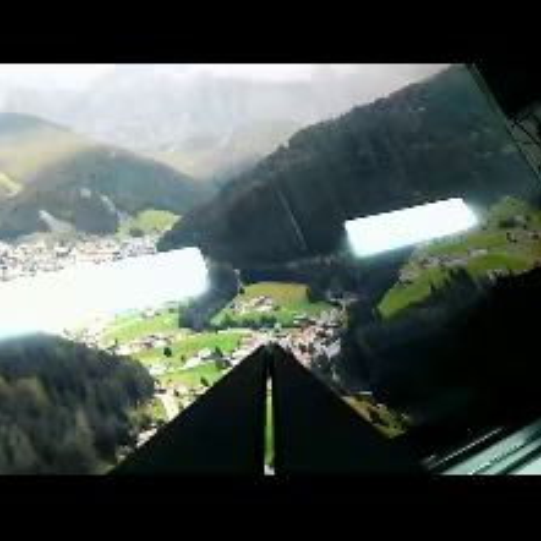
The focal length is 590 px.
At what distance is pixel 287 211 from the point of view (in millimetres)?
783

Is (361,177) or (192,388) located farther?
(361,177)

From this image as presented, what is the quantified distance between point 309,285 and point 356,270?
3.17 inches

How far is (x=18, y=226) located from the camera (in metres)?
0.611

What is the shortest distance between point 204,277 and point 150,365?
0.130m

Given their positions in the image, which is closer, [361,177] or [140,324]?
[140,324]

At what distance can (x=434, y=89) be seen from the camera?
1.055 metres

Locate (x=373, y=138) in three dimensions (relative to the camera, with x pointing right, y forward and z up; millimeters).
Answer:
(160, 925, 207)

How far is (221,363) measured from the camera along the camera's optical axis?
633 mm

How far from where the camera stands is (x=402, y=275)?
0.815 metres

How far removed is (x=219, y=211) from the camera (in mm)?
735

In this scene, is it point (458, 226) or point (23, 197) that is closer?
point (23, 197)

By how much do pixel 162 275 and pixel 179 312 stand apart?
48 mm

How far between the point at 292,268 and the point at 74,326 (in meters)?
0.280

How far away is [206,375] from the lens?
2.026 feet

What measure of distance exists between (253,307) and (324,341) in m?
0.096

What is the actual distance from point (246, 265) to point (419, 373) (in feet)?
0.836

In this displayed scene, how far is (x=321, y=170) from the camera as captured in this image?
2.775ft

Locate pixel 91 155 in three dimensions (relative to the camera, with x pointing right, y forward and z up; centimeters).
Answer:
(-21.1, 69.0, 13.6)

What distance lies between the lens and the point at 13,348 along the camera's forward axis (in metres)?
0.552

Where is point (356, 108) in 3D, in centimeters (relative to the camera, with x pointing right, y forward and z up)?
(13.6, 93.9, 25.6)
